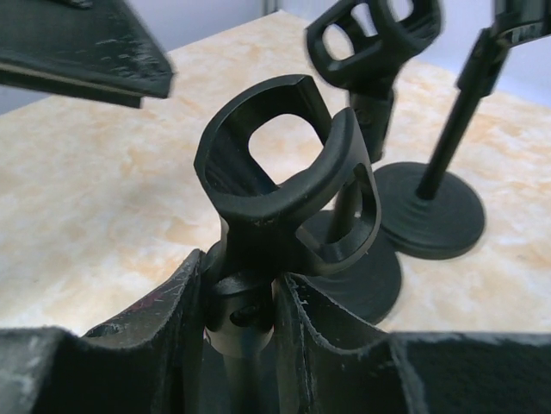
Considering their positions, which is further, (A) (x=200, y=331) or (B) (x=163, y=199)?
(B) (x=163, y=199)

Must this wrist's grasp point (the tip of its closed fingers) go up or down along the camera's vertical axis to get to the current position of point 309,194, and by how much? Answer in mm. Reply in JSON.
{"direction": "up", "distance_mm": 25}

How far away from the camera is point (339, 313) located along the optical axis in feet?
0.29

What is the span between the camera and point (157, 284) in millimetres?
296

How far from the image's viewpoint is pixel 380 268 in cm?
29.5

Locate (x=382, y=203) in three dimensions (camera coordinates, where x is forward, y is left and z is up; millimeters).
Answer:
(344, -97, 3)

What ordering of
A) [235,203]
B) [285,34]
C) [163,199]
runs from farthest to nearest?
1. [285,34]
2. [163,199]
3. [235,203]

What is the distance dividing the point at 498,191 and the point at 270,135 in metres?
0.24

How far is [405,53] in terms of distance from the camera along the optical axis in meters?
0.17

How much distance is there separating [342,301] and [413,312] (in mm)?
58

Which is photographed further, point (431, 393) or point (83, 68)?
point (83, 68)

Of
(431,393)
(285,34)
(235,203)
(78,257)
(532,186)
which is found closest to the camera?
(431,393)

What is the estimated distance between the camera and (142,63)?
12.4 cm

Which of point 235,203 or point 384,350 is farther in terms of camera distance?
point 235,203

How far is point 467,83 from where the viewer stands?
256 millimetres

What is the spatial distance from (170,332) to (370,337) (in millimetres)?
39

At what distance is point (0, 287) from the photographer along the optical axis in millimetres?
287

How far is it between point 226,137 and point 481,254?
0.940ft

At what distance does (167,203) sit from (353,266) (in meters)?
0.18

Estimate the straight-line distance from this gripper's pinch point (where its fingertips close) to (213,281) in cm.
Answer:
2.9

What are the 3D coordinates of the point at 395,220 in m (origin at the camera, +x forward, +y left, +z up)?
(0.331, -0.104, -0.012)

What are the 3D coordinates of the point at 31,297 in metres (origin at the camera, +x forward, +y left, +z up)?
(0.283, 0.195, -0.072)

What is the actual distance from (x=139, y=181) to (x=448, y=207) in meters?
0.30

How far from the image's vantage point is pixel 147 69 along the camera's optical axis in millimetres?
125

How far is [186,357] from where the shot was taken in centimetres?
8.9

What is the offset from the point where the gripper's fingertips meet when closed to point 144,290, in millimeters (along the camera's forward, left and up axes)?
(143, 92, -45)

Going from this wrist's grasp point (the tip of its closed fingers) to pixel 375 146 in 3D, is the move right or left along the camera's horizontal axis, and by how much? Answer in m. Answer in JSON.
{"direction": "right", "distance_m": 0.066}
